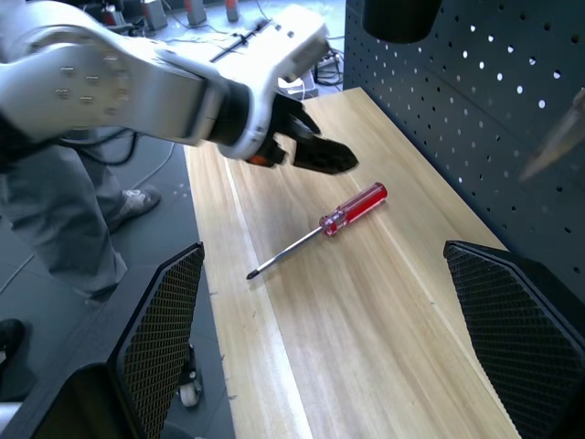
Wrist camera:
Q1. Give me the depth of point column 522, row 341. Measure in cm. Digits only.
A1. 7.2

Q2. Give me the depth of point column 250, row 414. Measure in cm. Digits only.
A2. 27.6

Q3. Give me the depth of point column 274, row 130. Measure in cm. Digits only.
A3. 30.2

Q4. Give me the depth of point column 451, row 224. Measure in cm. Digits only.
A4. 39.2

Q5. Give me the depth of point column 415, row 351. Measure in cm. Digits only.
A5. 30.2

